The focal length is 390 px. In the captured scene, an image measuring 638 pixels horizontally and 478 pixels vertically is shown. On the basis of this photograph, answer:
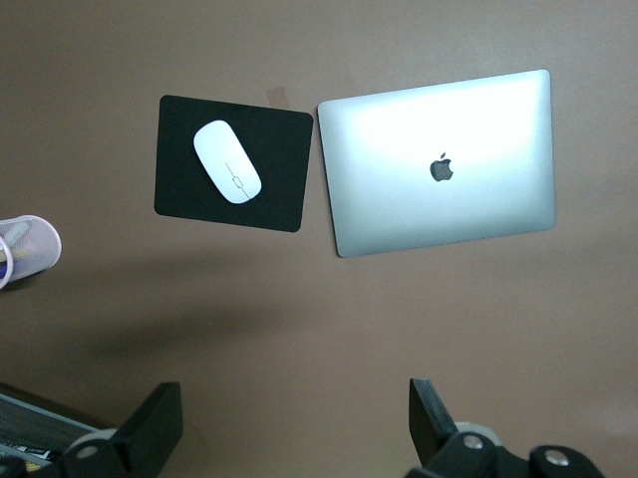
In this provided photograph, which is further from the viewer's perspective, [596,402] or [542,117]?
[596,402]

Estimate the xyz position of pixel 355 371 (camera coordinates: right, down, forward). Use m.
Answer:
(0.050, 0.194, 0.581)

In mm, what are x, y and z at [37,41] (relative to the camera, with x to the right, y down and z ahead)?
(-370, -263, 499)

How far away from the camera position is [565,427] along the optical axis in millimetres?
594

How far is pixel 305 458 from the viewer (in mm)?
609

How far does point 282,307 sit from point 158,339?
0.195 m

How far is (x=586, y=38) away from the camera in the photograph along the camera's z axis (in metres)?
0.490

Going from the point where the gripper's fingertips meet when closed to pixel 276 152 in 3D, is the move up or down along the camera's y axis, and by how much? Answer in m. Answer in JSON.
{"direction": "up", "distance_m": 0.184}

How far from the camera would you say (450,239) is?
0.536 m

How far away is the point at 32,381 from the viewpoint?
590 mm

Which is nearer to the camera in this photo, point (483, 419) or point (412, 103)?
point (412, 103)

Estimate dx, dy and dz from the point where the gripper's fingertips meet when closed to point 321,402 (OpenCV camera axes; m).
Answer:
(0.009, 0.183, 0.426)

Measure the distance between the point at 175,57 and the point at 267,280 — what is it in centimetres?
32.2

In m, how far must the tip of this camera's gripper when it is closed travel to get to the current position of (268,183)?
0.397

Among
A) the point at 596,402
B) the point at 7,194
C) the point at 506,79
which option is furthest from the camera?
the point at 596,402

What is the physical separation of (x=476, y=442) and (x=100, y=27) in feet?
2.001

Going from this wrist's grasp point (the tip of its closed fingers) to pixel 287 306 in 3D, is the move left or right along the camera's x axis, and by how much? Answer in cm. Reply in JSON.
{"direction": "left", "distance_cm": 4.0}

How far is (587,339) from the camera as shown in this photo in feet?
1.860

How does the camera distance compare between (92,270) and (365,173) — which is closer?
(365,173)

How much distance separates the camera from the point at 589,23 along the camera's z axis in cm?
48.7

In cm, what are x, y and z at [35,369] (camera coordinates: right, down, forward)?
(-43.9, 19.4, 58.6)

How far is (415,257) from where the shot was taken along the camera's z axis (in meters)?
0.546

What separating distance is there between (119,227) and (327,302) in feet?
1.031

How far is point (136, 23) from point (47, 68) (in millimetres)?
134

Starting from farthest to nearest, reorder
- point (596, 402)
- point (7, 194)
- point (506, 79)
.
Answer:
1. point (596, 402)
2. point (7, 194)
3. point (506, 79)

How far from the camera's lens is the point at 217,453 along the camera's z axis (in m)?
0.609
